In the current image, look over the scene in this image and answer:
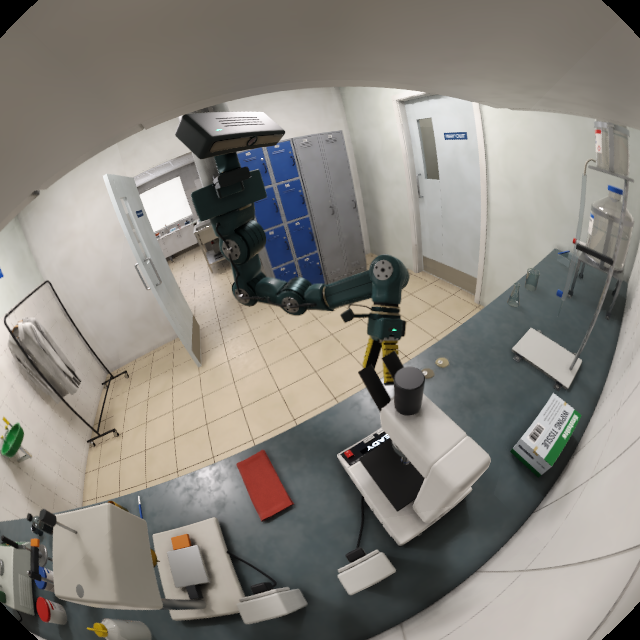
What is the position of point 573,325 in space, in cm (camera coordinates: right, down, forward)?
(110.7, 2.4, 73.2)

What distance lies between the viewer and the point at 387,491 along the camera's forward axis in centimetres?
42.3

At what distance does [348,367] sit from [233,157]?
1808 millimetres

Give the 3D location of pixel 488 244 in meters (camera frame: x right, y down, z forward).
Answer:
(1.486, -0.666, 1.862)

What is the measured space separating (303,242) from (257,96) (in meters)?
1.880

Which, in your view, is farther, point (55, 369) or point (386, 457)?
point (55, 369)

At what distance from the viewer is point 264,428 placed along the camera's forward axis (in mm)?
1701

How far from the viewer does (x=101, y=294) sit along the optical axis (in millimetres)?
2278

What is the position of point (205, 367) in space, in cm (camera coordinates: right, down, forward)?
(-115.9, 48.1, 239.6)

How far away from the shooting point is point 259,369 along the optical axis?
7.282 ft

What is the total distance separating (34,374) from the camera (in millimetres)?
1183

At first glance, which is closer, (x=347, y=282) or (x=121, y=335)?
(x=347, y=282)

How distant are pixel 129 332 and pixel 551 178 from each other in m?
4.453

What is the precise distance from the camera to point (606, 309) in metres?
0.711

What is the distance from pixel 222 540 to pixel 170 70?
2.572 feet

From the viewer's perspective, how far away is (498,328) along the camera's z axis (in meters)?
0.862

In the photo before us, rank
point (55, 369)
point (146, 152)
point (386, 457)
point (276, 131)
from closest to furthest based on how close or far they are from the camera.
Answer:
point (276, 131), point (386, 457), point (55, 369), point (146, 152)

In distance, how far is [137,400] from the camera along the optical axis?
216.6 centimetres

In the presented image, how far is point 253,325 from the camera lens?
282.4 cm

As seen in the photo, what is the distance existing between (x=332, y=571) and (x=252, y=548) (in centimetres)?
20.8

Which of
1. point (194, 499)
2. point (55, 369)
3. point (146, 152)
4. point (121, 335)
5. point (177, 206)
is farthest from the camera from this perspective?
point (177, 206)

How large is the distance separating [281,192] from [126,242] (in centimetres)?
182.7

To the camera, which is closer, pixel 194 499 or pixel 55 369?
pixel 194 499
